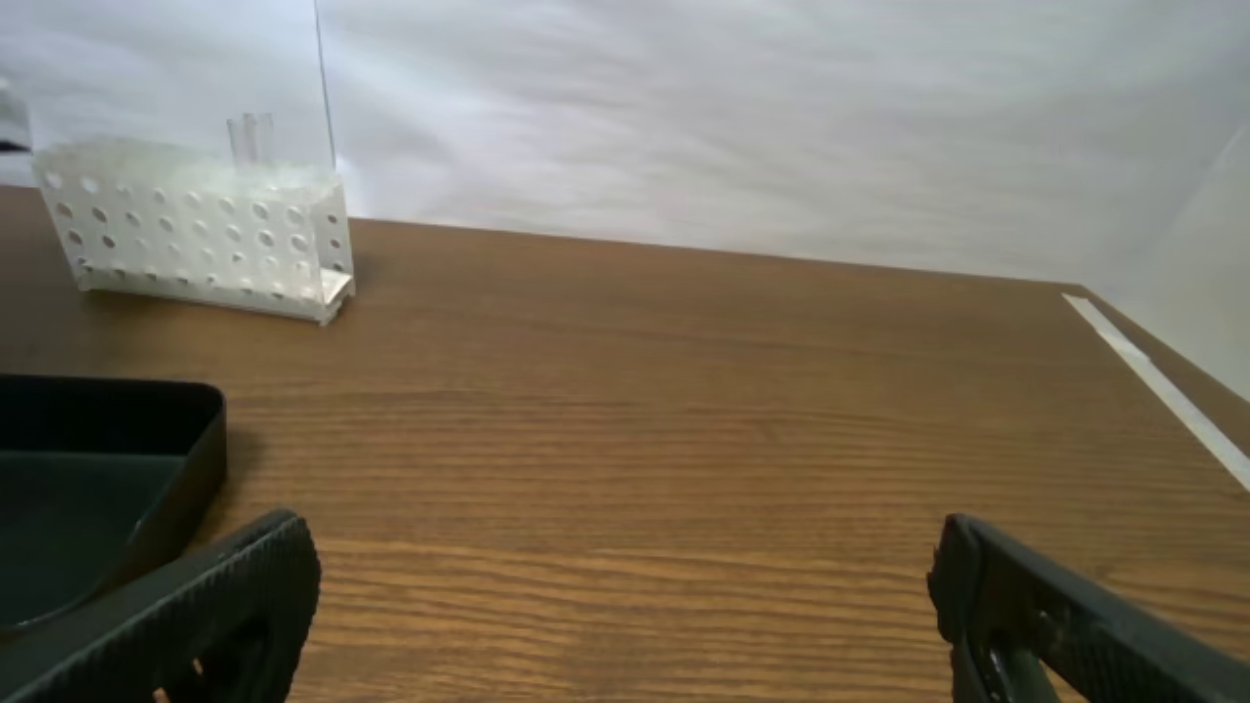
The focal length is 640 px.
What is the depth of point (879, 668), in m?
0.27
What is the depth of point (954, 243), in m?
0.65
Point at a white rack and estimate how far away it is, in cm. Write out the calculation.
Position in the image: (188, 227)
Endpoints: (183, 299), (203, 154)
Size in pixels = √((203 - 183)² + (299 - 154)²) = 146 px
Physical size ≈ 10.0 cm
Distance = focal length × physical size / size in pixels = 640 × 10.0 / 146 = 43.8 cm
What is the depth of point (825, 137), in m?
0.58
